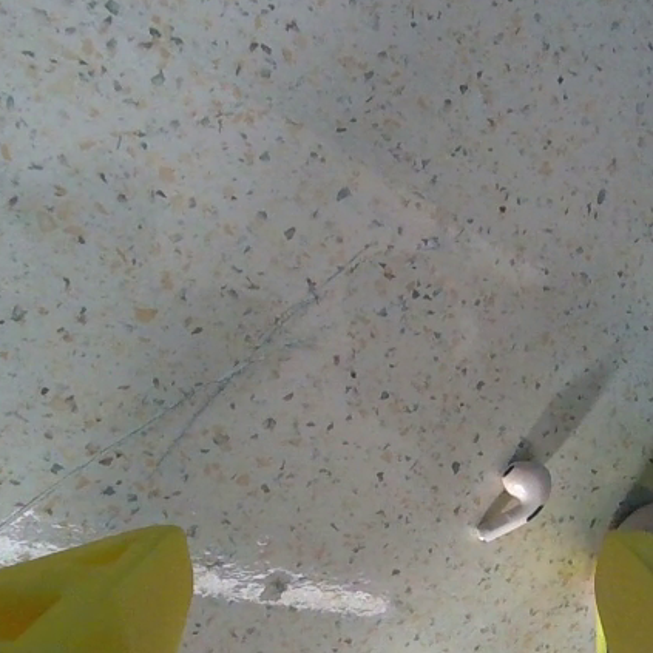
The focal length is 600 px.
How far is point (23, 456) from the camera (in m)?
0.147
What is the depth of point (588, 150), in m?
0.202
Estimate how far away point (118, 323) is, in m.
0.150
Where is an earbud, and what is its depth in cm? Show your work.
Position in the image: (527, 480)
Endpoints: (501, 534), (536, 463)
Span in pixels = sqrt((536 - 501)^2 + (534 - 463)^2) = 79 px
Physical span ≈ 2.7 cm
Distance = focal length * physical span / span in pixels = 600 * 2.7 / 79 = 20.5 cm
